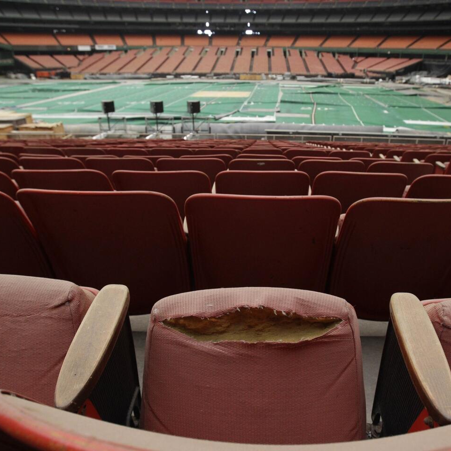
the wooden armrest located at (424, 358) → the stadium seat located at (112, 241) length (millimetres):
923
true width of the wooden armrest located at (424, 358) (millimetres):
64
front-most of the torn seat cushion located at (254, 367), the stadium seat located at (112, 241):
torn seat cushion
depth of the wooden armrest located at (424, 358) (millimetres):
658
